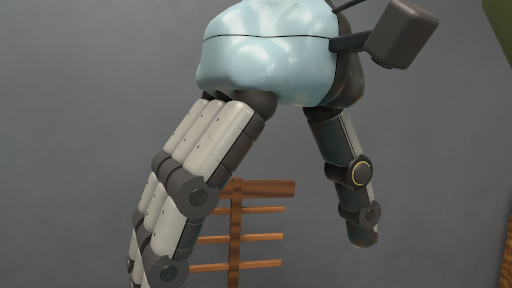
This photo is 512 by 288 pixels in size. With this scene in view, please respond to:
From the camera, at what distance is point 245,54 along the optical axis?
163 mm

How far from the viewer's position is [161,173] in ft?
0.630

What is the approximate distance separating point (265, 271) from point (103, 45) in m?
1.007

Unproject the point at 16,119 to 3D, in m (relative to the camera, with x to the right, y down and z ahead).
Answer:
(-0.744, -0.076, 0.964)

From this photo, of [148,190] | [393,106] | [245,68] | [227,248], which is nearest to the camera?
[245,68]

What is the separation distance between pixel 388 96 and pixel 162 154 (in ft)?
3.975

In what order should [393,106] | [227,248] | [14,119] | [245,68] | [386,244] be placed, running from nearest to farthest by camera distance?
[245,68] → [14,119] → [227,248] → [393,106] → [386,244]

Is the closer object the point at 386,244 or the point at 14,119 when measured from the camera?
the point at 14,119

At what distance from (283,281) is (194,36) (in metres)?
1.001

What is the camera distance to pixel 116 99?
3.350 feet

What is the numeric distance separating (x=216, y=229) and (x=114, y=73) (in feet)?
2.138

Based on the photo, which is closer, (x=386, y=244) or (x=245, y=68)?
(x=245, y=68)

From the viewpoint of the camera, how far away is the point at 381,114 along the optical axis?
1256mm

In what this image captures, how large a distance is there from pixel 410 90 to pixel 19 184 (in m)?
1.459

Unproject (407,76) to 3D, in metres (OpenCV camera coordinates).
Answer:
(0.614, -0.274, 1.258)

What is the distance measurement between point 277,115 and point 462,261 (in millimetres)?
1160

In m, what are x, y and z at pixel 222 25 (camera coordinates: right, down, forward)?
(-0.019, -0.068, 0.177)

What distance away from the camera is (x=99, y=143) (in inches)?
40.50

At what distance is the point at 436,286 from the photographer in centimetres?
145.6

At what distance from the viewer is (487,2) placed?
0.295 meters

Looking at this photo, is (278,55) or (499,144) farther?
(499,144)

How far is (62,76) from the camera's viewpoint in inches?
38.41

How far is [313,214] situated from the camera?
1.251 m
